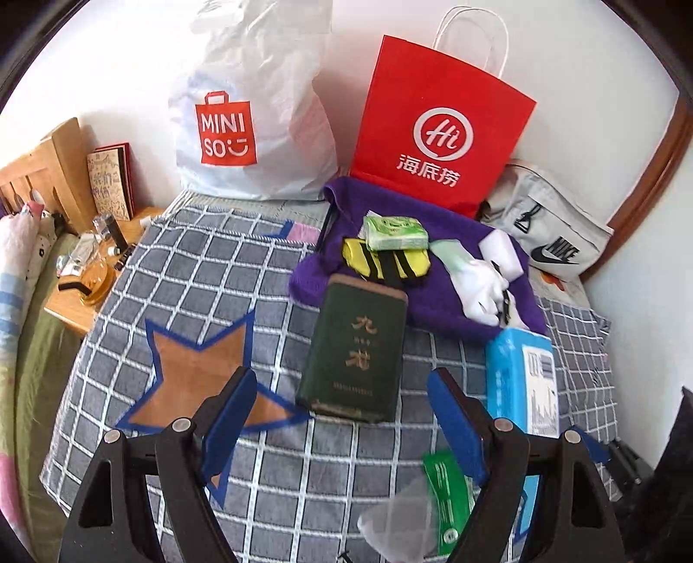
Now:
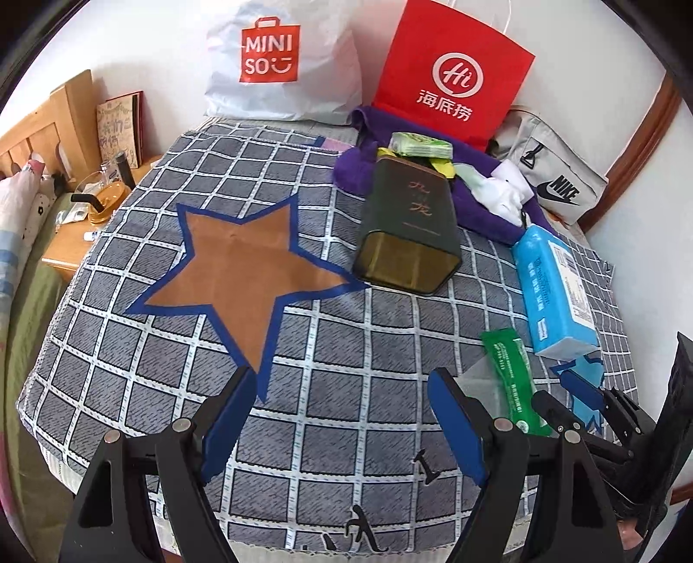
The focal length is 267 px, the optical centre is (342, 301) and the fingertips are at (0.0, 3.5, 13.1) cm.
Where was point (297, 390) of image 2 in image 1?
[246, 503]
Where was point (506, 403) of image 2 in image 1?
[438, 515]
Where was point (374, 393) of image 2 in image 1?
[306, 510]
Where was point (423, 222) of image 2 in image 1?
[358, 379]
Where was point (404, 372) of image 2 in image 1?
[335, 495]
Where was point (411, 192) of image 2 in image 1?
[354, 335]
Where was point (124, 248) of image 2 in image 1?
[106, 364]
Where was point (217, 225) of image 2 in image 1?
[180, 349]
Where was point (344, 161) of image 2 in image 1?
[302, 272]
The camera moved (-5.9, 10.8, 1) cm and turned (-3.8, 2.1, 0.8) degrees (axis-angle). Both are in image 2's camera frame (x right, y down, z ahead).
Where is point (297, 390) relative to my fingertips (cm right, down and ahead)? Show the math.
Same point in image 1: (246, 503)
Lens distortion: too large to triangulate
Estimated depth ≈ 17.5 cm
Right of the camera ≈ -3.1 cm
Down from the camera ≈ 6.2 cm
From the fingertips = (right, down, depth) - fingertips = (-3.1, 6.2, 17.5) - (0.0, 3.5, 13.1) = (-3.1, 2.7, 4.4) cm
Between the fingers? no
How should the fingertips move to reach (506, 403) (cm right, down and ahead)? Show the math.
Same point in image 1: (438, 515)
Lens distortion: too large to triangulate
Estimated depth ≈ 20.1 cm
Right of the camera ≈ 15.4 cm
Down from the camera ≈ 9.6 cm
From the fingertips = (right, down, depth) - fingertips = (15.4, 9.6, 20.1) - (0.0, 3.5, 13.1) = (15.4, 6.1, 7.0) cm
Between the fingers? no
